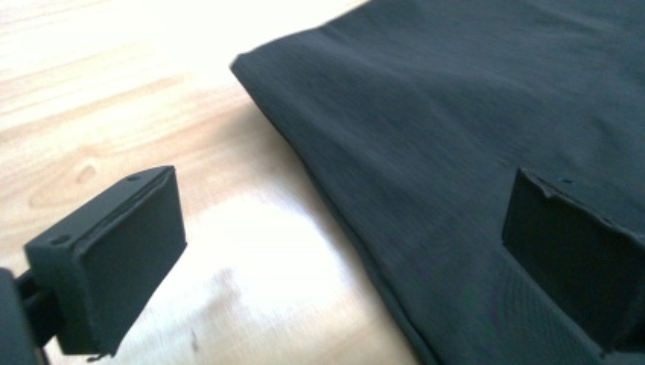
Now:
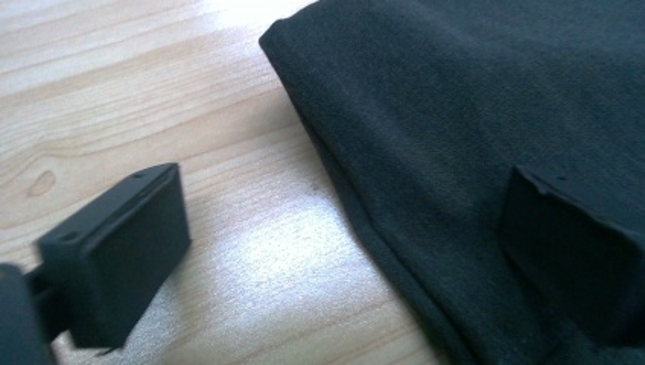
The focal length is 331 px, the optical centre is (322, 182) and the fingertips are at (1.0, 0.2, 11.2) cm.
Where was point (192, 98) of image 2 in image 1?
[186, 112]
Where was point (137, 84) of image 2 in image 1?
[145, 104]
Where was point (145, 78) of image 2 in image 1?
[151, 99]
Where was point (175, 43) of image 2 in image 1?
[170, 75]
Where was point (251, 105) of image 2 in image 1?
[227, 117]
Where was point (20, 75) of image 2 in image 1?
[60, 100]
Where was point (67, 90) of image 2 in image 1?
[95, 110]
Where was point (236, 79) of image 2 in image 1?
[216, 99]
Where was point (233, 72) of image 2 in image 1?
[213, 94]
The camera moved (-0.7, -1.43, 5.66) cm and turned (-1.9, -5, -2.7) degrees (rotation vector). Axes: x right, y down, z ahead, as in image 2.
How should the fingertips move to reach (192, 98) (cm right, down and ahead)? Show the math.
In image 1: (186, 112)
Lens distortion: small
With the camera's turn undone = (186, 112) rotated by (1.9, 5, 2.7) degrees = (221, 97)
Disparity in x = 221 - 192 = 29 px
Pixels from centre = 221 - 322 = -101 px
Depth = (focal length * move right - pixels from centre * move ahead) / disparity = (331 * (-0.7) - (-101) * 5.66) / 29 = (-231.7 - (-571.66)) / 29 = 339.96 / 29 = 11.7 cm
Right of the camera = (x - centre x) * depth / focal length = (192 - 322) * 11.7 / 331 = -4.6 cm
Down from the camera = (y - centre y) * depth / focal length = (98 - 182) * 11.7 / 331 = -3.0 cm
From the fingertips = (right, down, depth) - fingertips = (-4.6, -3.0, 11.7) - (1.0, 0.2, 11.2) = (-5.6, -3.2, 0.5) cm
Between the fingers? no
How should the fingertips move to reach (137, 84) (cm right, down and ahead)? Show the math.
In image 1: (145, 104)
Lens distortion: small
With the camera's turn undone = (145, 104) rotated by (1.9, 5, 2.7) degrees = (183, 88)
Disparity in x = 183 - 137 = 46 px
Pixels from centre = 183 - 322 = -139 px
Depth = (focal length * move right - pixels from centre * move ahead) / disparity = (331 * (-0.7) - (-139) * 5.66) / 46 = (-231.7 - (-786.74)) / 46 = 555.04 / 46 = 12.1 cm
Right of the camera = (x - centre x) * depth / focal length = (137 - 322) * 12.1 / 331 = -6.8 cm
Down from the camera = (y - centre y) * depth / focal length = (84 - 182) * 12.1 / 331 = -3.6 cm
From the fingertips = (right, down, depth) - fingertips = (-6.8, -3.6, 12.1) - (1.0, 0.2, 11.2) = (-7.8, -3.8, 0.9) cm
Between the fingers? no
